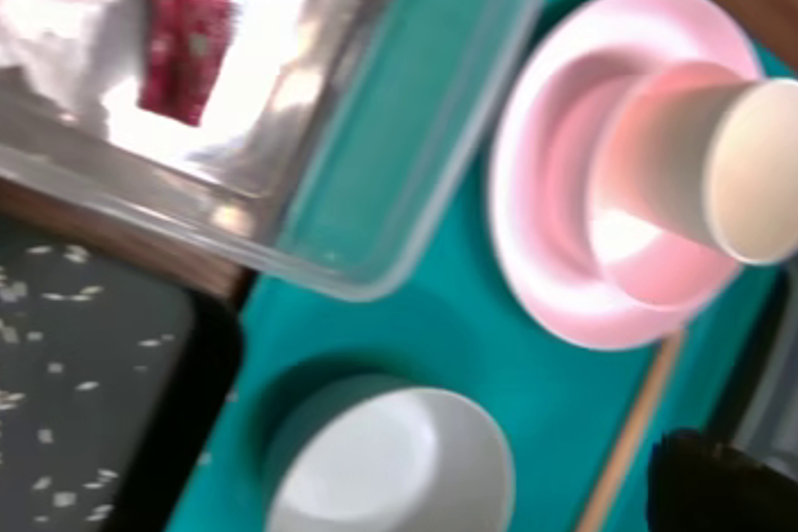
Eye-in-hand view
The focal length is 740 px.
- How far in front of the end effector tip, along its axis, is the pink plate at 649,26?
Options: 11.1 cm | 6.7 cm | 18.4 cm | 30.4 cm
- 30.4 cm
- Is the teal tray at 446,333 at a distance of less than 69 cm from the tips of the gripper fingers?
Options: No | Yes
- Yes
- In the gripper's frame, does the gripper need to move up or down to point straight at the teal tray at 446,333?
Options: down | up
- down
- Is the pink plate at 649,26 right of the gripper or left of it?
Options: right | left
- right
